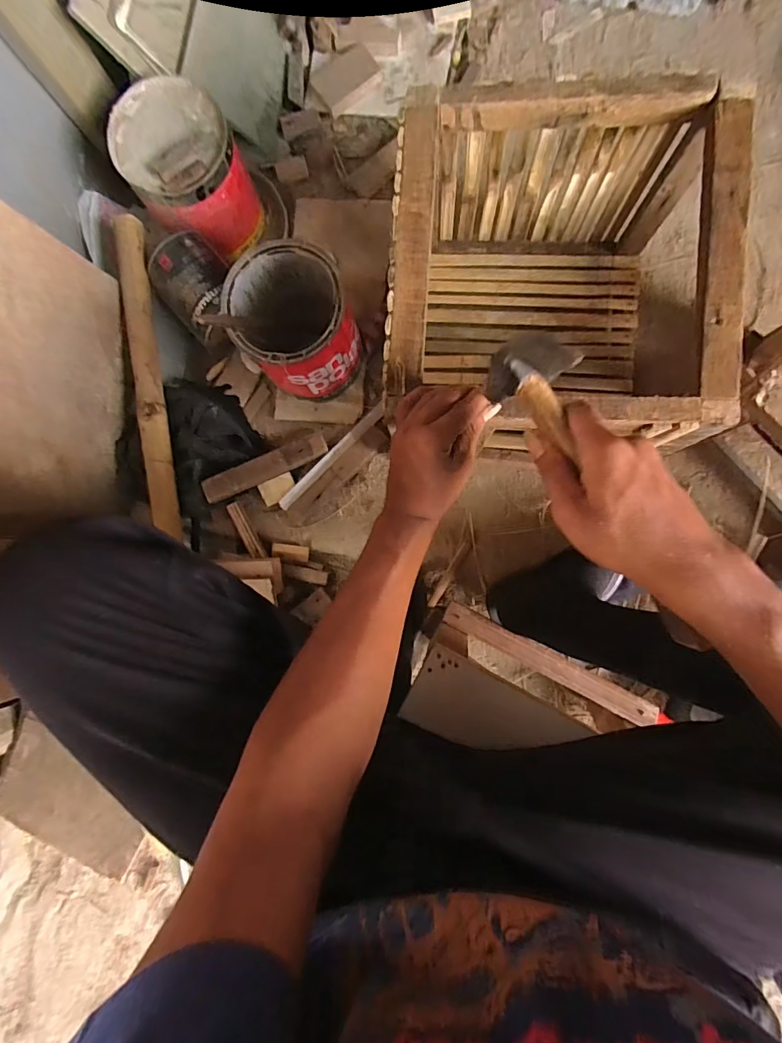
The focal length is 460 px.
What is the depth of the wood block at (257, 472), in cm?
68.6
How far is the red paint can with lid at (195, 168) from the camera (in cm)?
65.2
